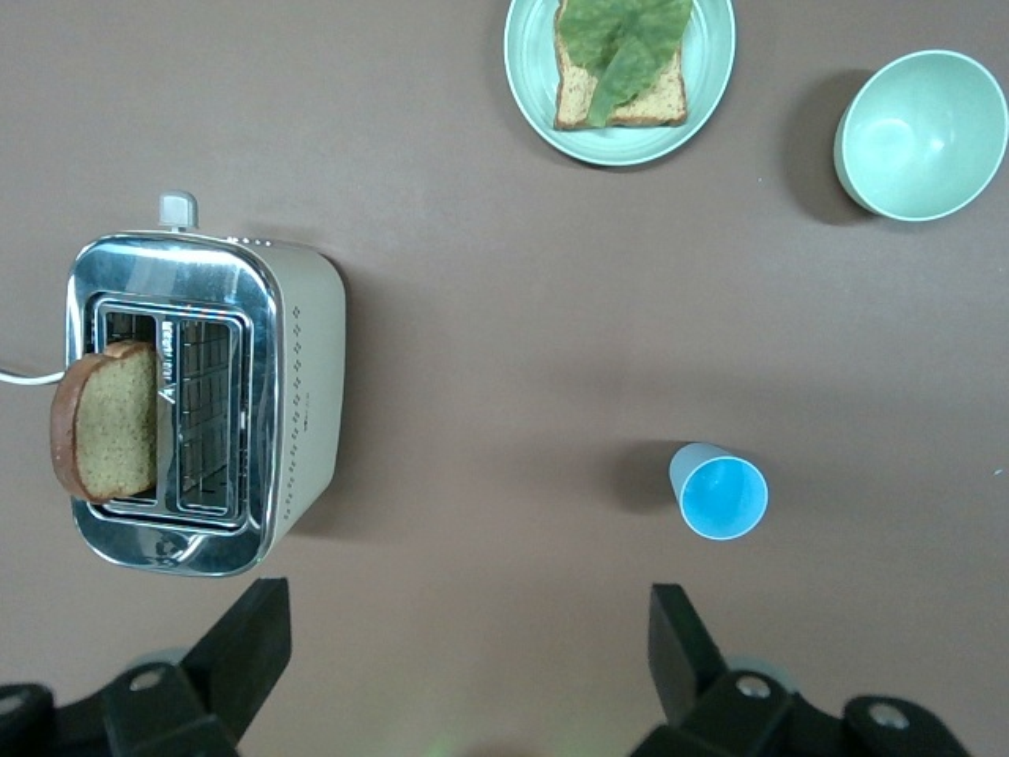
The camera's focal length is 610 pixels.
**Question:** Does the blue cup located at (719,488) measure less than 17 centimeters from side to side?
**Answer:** yes

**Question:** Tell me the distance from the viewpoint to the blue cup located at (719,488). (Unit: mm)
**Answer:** 591

